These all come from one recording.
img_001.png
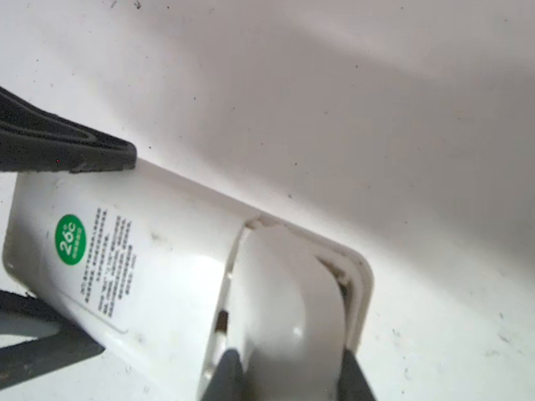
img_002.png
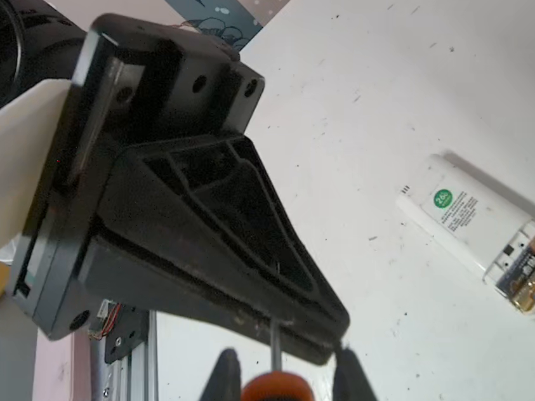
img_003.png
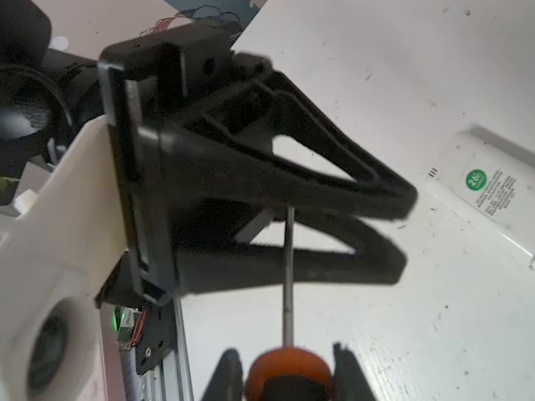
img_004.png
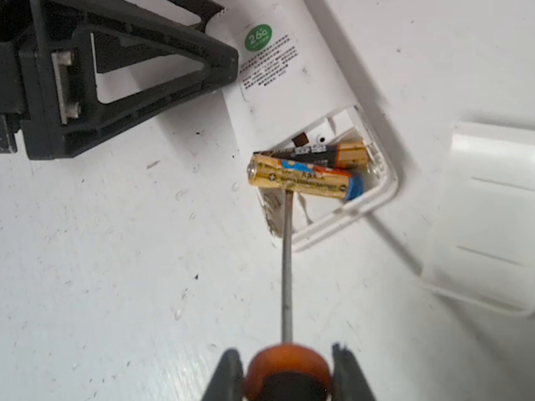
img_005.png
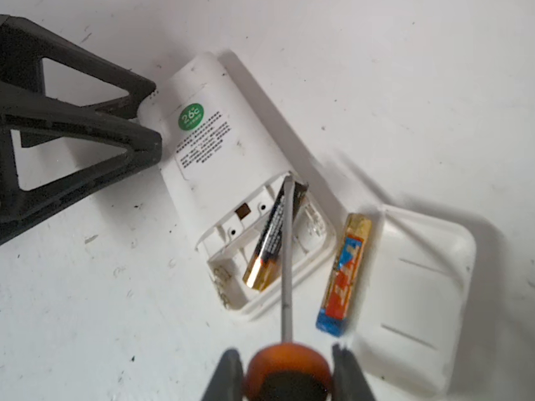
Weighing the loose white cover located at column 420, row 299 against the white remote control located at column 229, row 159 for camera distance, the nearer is the loose white cover.
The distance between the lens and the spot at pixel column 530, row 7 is 17.2 centimeters.
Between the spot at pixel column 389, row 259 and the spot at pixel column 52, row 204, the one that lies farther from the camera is the spot at pixel column 52, row 204.
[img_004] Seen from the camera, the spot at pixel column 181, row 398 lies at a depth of 17.7 centimeters.
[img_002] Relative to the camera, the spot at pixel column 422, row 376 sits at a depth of 31.5 centimeters.
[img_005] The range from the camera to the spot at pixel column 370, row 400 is 7.4 centimeters.
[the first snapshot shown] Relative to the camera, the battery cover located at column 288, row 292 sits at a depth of 9.1 centimeters.
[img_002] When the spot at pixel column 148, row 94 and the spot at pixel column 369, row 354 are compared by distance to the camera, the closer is the spot at pixel column 148, row 94.
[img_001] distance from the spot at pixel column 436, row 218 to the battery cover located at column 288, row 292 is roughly 10.5 centimeters
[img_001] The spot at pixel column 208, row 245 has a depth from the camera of 11.9 centimeters.
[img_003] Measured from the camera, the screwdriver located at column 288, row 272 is 14.5 centimeters away.
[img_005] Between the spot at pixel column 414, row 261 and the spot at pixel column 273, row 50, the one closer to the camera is the spot at pixel column 414, row 261.
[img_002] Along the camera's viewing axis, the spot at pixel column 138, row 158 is 12.5 centimeters out.
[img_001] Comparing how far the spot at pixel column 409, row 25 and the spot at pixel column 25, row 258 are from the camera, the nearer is the spot at pixel column 25, row 258.
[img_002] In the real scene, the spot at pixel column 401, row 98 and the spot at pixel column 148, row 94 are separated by 33.8 centimeters, point to point.
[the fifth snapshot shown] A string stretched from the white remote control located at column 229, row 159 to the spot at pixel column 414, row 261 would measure 8.5 centimeters.
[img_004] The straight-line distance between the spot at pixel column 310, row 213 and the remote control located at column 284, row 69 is 6.0 centimeters.
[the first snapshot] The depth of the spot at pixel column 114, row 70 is 27.5 centimeters.
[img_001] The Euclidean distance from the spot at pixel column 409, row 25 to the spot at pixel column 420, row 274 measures 10.3 centimeters.
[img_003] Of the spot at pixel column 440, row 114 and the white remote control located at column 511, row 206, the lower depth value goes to the white remote control located at column 511, row 206.
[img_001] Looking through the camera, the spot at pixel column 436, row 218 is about 17.3 centimeters away.
